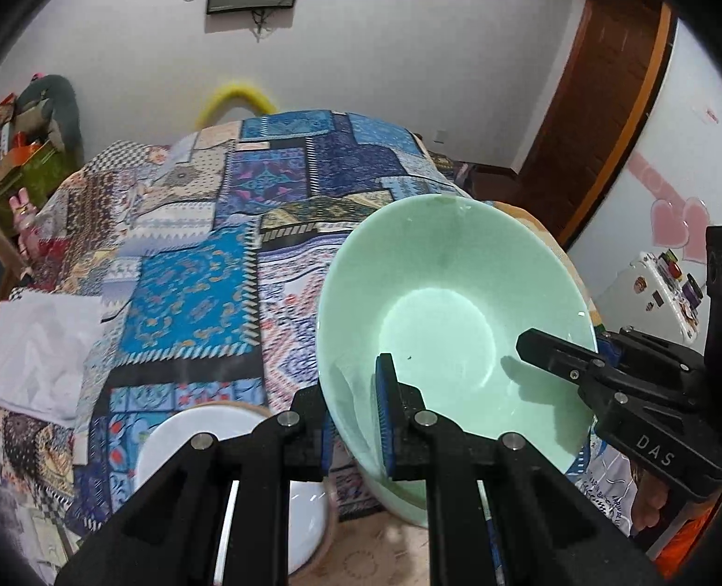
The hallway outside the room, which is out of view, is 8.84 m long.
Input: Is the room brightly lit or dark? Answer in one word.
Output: Bright
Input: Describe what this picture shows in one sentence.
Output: Black grippers are in front of a pale green bowl and a white round dish, with a patchwork-covered bed and a brown door in the room behind them.
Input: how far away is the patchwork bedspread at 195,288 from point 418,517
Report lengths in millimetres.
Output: About 337 mm.
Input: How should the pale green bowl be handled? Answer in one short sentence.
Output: Grip it firmly by the rim and avoid dropping it.
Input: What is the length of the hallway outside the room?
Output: 8.84 m
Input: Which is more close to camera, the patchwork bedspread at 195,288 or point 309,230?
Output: The patchwork bedspread at 195,288.
